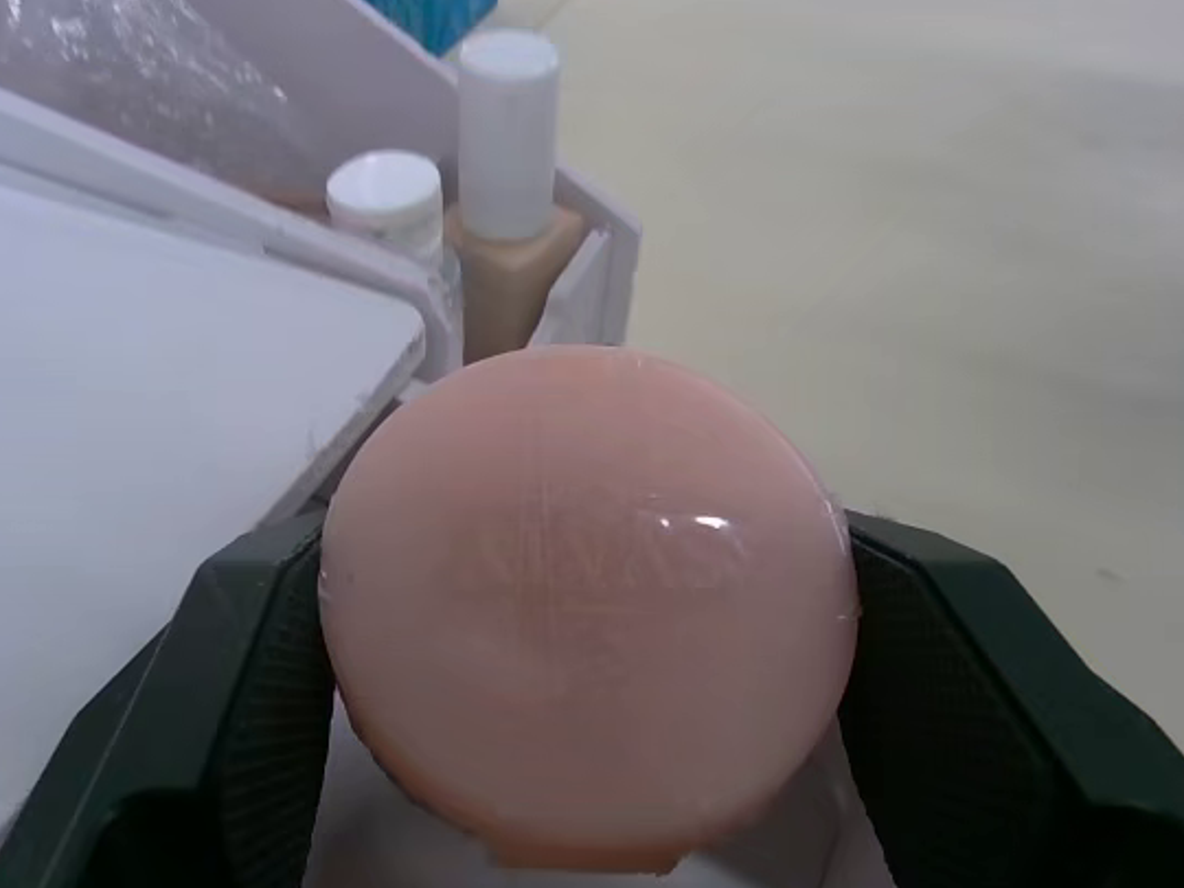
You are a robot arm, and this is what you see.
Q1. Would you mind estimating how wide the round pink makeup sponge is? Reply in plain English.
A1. Width-wise, the round pink makeup sponge comes in at 5.4 centimetres.

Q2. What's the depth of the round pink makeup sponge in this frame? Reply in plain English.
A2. The round pink makeup sponge lies at roughly 8.3 centimetres from the camera.

